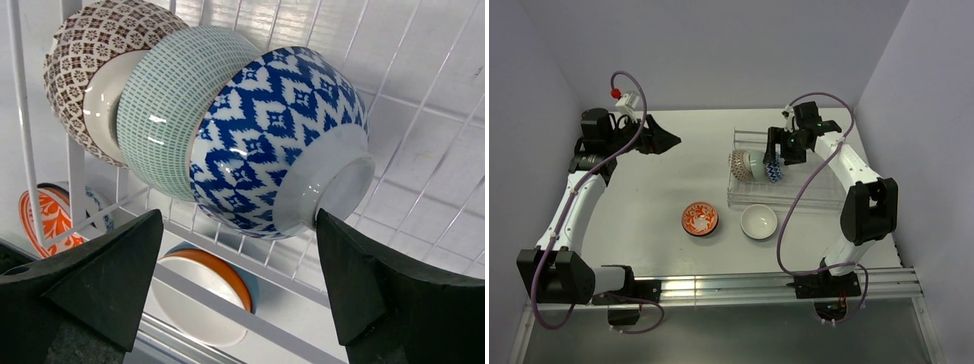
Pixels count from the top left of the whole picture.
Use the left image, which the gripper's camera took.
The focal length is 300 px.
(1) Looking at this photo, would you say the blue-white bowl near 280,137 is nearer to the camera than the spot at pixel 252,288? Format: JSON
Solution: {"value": true}
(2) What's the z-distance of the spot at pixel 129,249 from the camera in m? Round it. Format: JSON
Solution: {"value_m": 0.11}
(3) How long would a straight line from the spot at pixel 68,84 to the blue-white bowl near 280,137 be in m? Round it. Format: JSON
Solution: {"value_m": 0.12}
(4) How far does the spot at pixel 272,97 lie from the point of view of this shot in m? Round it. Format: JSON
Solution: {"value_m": 0.13}
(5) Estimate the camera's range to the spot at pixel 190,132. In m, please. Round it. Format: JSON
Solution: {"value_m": 0.15}
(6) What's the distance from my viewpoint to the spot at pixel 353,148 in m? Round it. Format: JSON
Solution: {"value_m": 0.14}
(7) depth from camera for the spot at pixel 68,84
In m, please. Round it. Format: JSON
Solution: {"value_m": 0.16}
